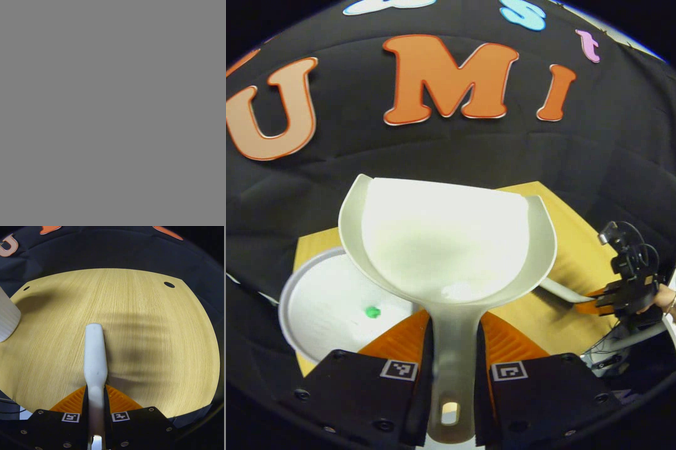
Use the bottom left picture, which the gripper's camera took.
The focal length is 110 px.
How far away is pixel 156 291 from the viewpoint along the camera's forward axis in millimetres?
261

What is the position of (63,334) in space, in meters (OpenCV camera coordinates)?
(-0.097, -0.008, 0.194)

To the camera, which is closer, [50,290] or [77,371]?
[77,371]

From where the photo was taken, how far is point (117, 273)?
1.058 feet

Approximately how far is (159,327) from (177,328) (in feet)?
0.160

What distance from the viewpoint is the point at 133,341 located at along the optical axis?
18.5cm

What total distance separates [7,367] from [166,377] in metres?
0.345

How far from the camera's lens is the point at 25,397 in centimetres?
12.3

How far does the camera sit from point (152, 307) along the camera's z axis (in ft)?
0.746

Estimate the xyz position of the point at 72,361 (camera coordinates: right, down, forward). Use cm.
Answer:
(-6.6, 4.6, 16.7)

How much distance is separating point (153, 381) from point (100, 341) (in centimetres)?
11.5

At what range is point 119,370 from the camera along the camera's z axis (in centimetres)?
16.2

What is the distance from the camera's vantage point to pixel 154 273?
33.1 cm

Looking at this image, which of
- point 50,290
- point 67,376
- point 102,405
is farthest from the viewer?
point 50,290

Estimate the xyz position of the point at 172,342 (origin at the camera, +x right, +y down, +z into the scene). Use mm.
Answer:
(121, 9, 183)

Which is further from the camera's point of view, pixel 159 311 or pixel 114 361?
pixel 159 311

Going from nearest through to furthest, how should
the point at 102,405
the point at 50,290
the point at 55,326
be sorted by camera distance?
the point at 102,405
the point at 55,326
the point at 50,290

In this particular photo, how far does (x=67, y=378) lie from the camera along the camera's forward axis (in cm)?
15.1

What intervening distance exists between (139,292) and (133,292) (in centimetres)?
1.7

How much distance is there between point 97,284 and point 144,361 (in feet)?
0.896

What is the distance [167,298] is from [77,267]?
0.403 metres

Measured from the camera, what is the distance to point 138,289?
26.4 cm
